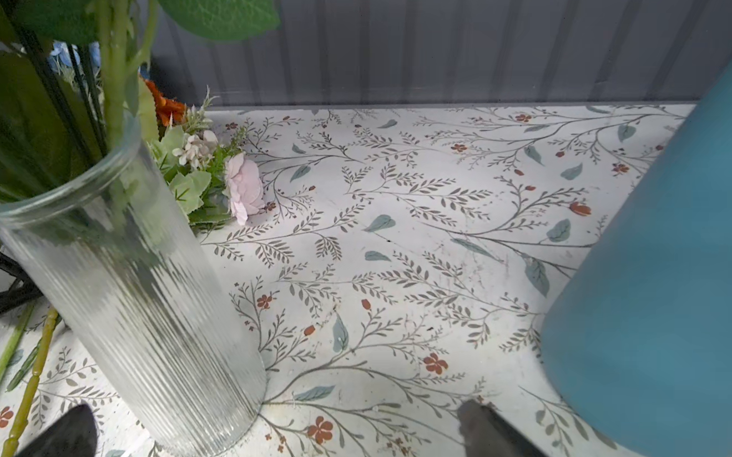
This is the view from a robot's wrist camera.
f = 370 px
Operator: farther from camera: the point at (x=79, y=132) or the point at (x=382, y=195)? Reply in plain English.
Robot: In this photo, of the point at (x=79, y=132) and the point at (x=382, y=195), the more distant one is the point at (x=382, y=195).
Operator: Work out how far the point at (x=656, y=181) is from the camera's viewpoint. Give it in centimetres. Reply in plain English.
Robot: From the viewpoint of this photo, the point at (x=656, y=181) is 18.8 cm away.
Operator: How far away from the viewer does the point at (x=683, y=66) sit, in centimetres? Reply in plain English.
Robot: Along the camera's viewing axis, the point at (x=683, y=66) is 48.7 cm out.
